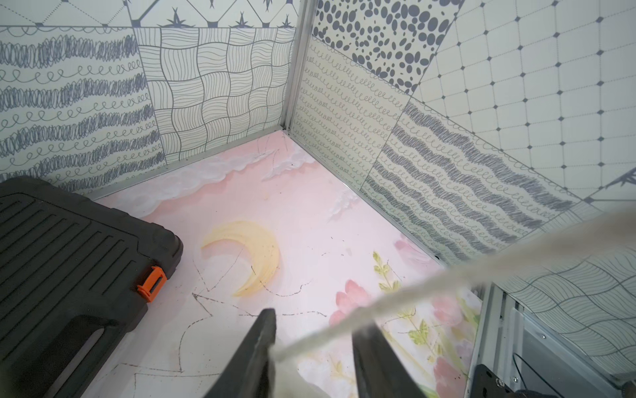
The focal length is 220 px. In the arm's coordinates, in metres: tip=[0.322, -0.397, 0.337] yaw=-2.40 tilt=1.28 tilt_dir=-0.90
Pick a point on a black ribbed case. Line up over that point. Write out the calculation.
Black ribbed case: pixel (68, 257)
Where the gripper would land: below the image
Offset right in the image ~ -0.281 m
Offset up in the image ~ 0.123 m
Image right, in the arm's axes = (cos(yaw), sin(yaw)) = (cos(-2.40), sin(-2.40)) = (-0.737, -0.675)
Image up, in the arm's axes = (-sin(yaw), cos(yaw)) = (0.675, -0.737)
Move = offset right * image right + offset up * image up = -0.281 * (-0.737, -0.675) + 0.123 * (0.675, -0.737) = (0.290, 0.099) m
New position = tip + move = (0.322, -0.397) + (0.290, 0.099) = (0.612, -0.298) m
Distance to move = sqrt(0.290**2 + 0.099**2) = 0.306 m
Lined up before the move (within 0.02 m)? 0.306 >= 0.02, so no
